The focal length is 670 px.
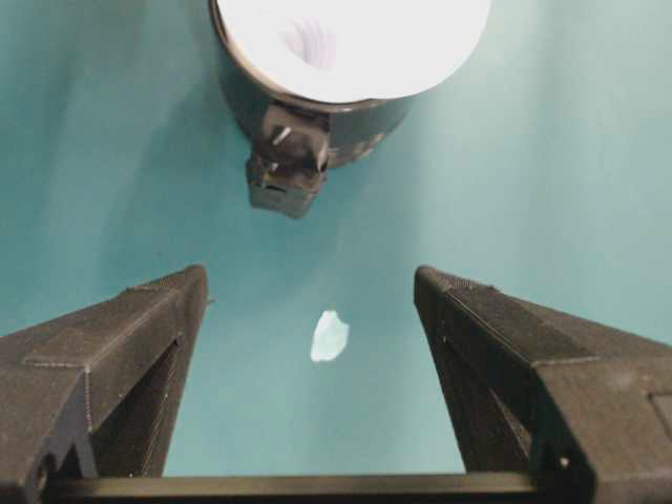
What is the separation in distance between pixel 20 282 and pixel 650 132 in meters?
0.242

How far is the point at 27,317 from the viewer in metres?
0.228

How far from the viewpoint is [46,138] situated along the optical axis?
0.787 ft

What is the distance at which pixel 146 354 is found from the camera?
0.116 metres

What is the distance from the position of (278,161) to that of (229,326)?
0.270 ft

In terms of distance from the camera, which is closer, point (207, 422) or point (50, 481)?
point (50, 481)

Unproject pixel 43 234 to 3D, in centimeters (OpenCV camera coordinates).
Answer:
(-9.8, -0.5, 23.3)

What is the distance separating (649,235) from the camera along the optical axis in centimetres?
25.3

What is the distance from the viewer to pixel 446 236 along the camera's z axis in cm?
24.6

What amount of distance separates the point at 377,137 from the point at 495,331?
122mm

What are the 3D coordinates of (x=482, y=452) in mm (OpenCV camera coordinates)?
(30, 39, 127)

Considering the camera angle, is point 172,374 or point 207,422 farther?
point 207,422

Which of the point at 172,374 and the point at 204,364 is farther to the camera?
the point at 204,364

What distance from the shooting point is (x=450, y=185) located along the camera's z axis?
250mm

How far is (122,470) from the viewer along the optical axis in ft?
0.396

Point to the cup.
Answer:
[347,43]

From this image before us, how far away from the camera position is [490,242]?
9.73 inches

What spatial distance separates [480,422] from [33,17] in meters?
0.219
